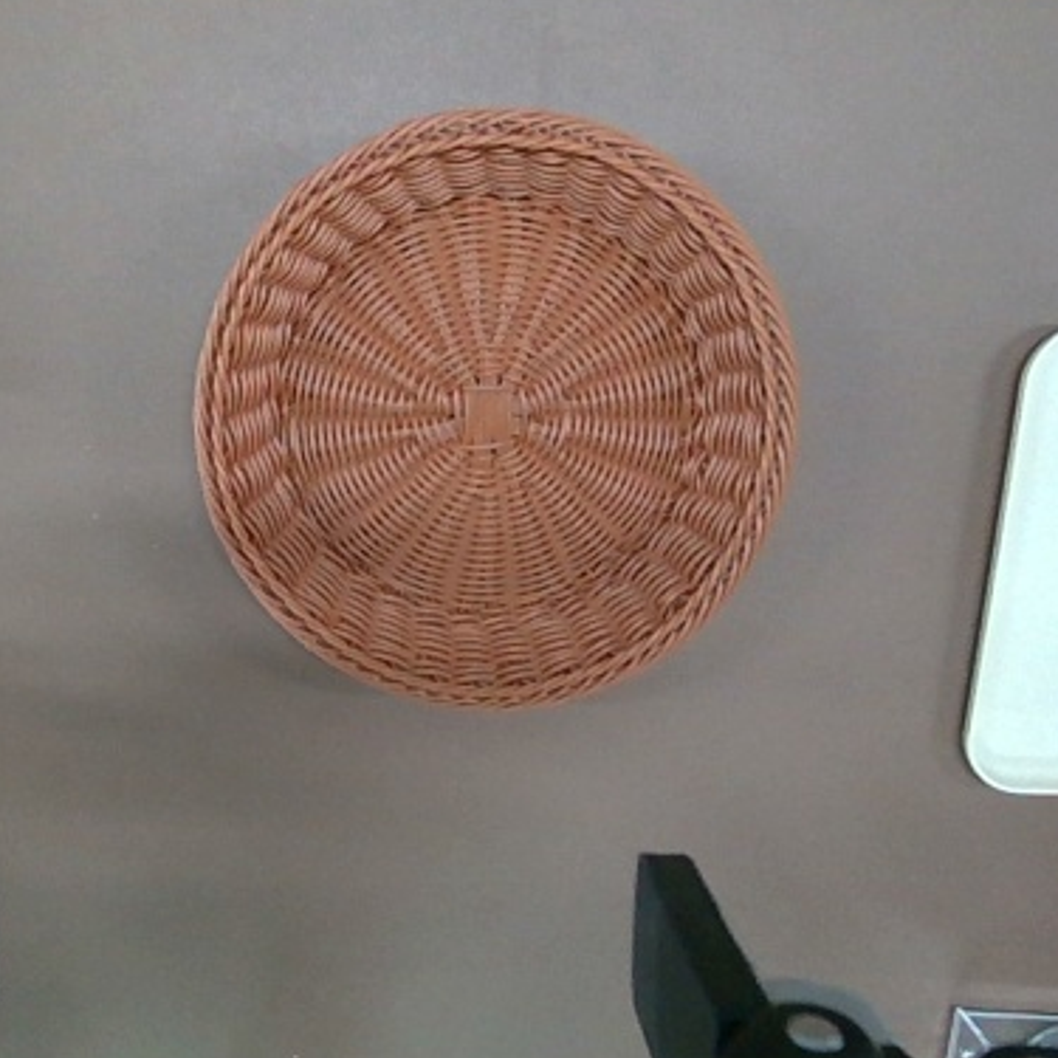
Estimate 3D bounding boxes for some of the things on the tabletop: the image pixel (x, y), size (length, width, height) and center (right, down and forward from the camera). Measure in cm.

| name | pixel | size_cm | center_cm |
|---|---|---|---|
| round brown wicker basket | [497, 407] | [28.5, 28.3, 6.0] | [-1.9, -5.6, 56.1] |

